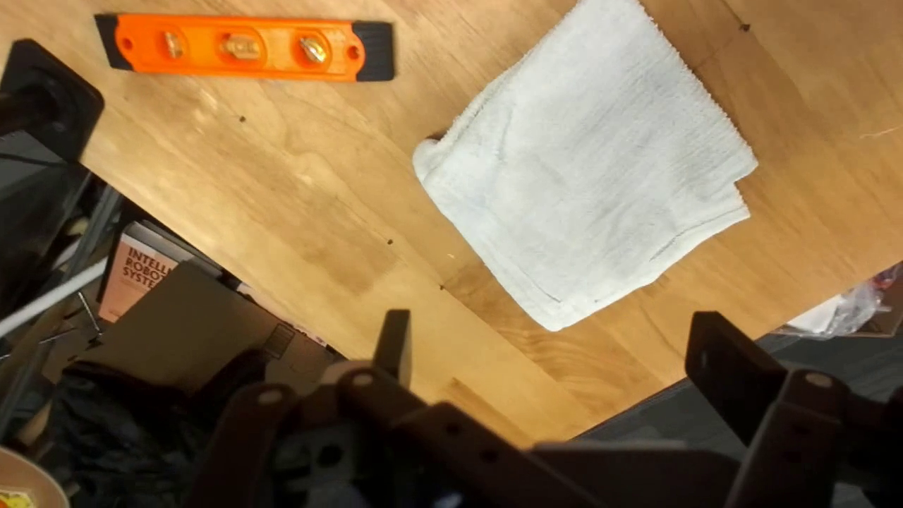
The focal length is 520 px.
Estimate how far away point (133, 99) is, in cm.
43.7
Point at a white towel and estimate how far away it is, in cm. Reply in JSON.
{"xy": [581, 170], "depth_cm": 39.6}
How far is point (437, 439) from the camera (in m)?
0.088
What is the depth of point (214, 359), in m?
0.874
